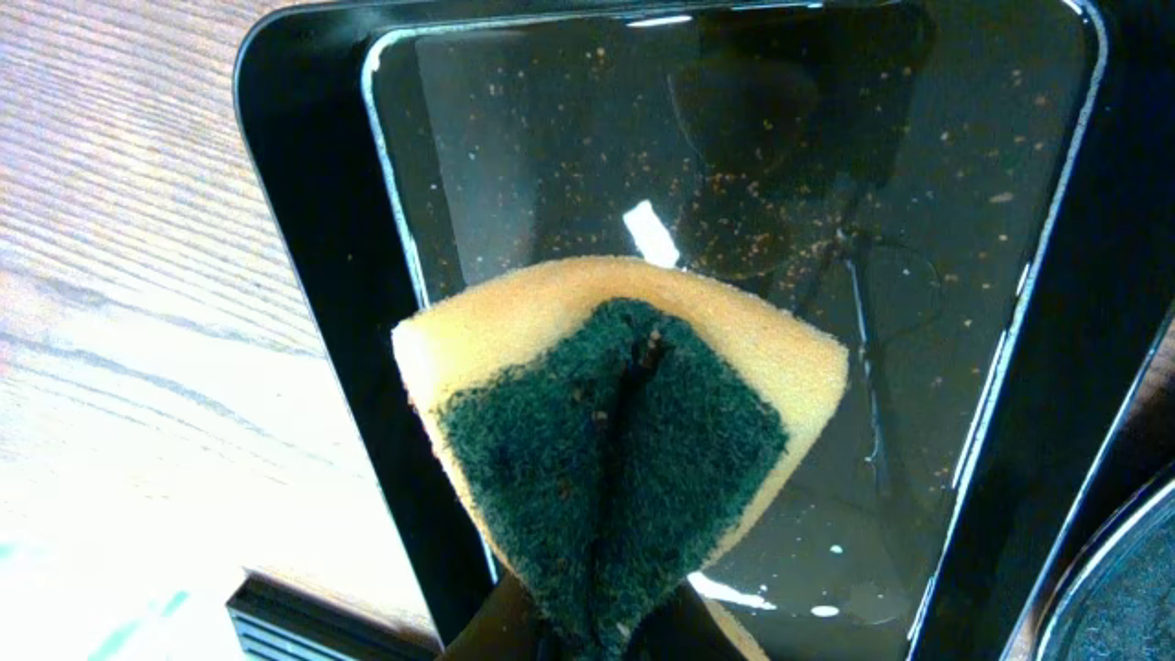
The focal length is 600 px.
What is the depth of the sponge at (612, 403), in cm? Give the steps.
Physical span ≈ 4.5 cm
Opposite edges: (492, 281), (741, 534)
Span in the image = √((741 − 492)² + (534 − 281)²) = 355 px
Distance from the camera = focal length × physical span ÷ span in the image = 600 × 4.5 ÷ 355 = 7.6 cm
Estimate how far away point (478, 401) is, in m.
0.069
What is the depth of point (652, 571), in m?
0.066
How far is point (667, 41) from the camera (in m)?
0.139
